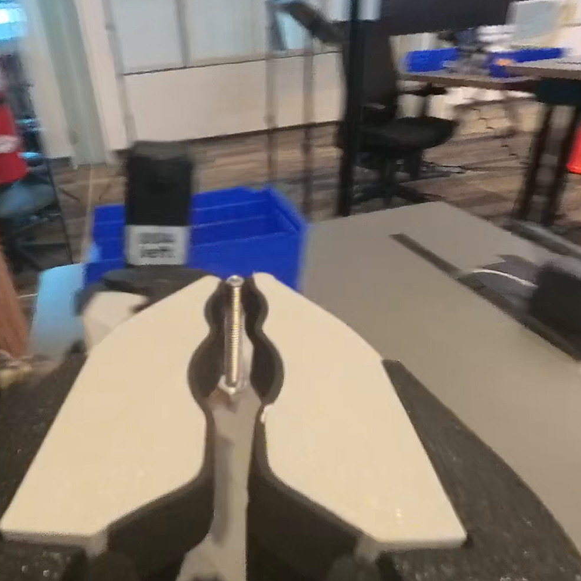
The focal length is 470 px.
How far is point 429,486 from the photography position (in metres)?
0.072

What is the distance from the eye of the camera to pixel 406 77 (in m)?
3.014

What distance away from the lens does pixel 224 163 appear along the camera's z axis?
14.213 feet

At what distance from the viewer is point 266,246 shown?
1.958 feet

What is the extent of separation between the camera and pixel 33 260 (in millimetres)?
2391

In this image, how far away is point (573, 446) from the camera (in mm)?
426

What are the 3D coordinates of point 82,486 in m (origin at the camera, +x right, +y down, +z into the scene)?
(-0.031, 0.029, 0.064)

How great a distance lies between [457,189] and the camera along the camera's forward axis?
11.248ft

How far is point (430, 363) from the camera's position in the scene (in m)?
0.530

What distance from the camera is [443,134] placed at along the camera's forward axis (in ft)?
8.675
